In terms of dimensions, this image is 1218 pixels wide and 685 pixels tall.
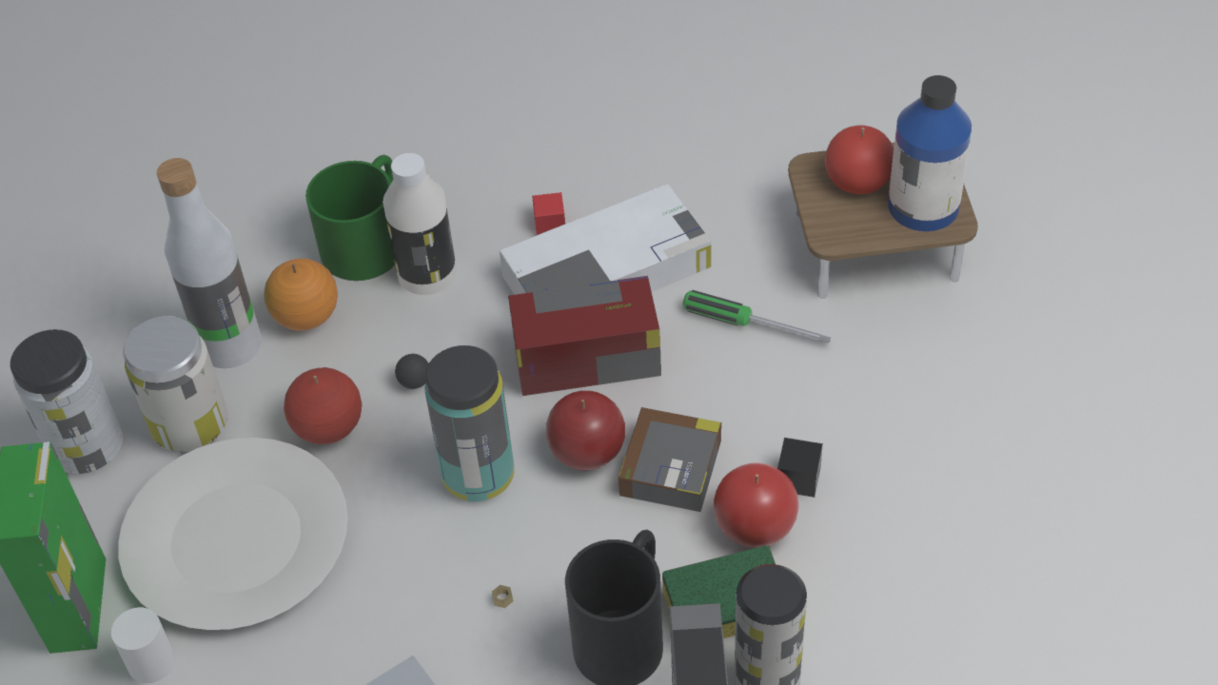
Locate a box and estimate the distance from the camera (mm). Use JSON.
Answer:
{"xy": [49, 548], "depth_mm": 1404}

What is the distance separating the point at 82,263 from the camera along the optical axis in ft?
5.871

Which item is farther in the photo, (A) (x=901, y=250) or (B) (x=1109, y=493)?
(A) (x=901, y=250)

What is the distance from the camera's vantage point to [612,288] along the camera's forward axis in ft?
5.405

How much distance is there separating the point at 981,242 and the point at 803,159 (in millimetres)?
191

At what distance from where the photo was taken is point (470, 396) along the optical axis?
4.844 feet

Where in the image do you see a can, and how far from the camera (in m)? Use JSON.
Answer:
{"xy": [769, 626], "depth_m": 1.351}

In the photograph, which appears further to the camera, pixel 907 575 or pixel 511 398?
pixel 511 398

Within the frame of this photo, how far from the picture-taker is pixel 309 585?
5.000ft

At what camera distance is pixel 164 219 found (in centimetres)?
182.3

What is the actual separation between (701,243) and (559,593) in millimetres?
383

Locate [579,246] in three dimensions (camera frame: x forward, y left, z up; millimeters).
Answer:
(1722, 27, 91)

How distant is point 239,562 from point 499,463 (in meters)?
0.237

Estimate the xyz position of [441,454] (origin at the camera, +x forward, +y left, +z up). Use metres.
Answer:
(1.548, 0.143, -0.095)

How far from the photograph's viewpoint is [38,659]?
1506mm

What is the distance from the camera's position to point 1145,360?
1656 millimetres

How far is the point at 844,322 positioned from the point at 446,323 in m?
0.374

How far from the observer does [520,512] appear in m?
1.579
